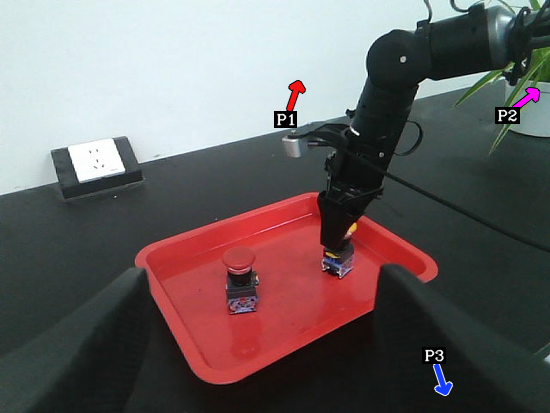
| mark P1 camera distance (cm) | 105.1 |
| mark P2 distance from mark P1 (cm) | 52.5 |
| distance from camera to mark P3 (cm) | 8.2 |
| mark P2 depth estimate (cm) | 93.3 |
